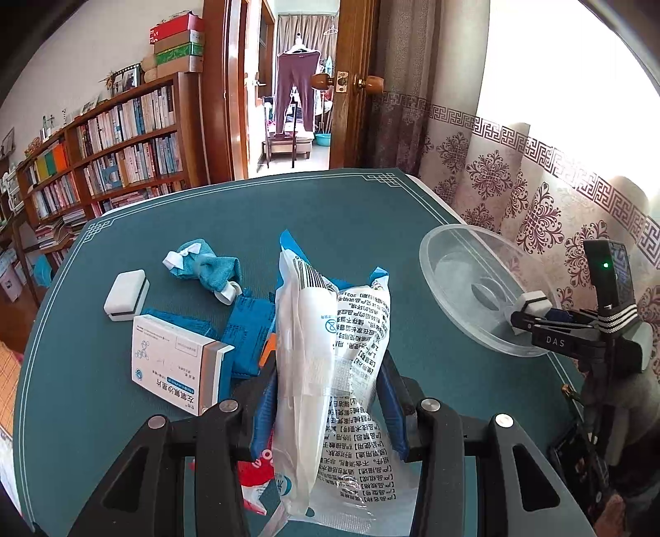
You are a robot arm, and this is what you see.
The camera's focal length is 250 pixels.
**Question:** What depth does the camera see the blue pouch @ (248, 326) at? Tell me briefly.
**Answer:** About 21.8 cm.

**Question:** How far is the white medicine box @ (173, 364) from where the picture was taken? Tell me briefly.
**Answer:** 16.7 cm, roughly.

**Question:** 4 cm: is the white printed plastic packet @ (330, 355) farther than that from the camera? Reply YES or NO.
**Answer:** YES

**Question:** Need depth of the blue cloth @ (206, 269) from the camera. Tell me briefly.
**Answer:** Maybe 24.7 cm.

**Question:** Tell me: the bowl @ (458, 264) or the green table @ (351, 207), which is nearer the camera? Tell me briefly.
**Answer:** Going with the bowl.

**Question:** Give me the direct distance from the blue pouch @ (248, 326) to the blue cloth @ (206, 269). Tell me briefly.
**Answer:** Roughly 8.5 cm in a straight line.

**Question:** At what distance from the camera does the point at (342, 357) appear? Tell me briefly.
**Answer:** 9.7 cm from the camera.

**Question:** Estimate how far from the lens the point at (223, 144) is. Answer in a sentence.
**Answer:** Its depth is about 109.7 cm.

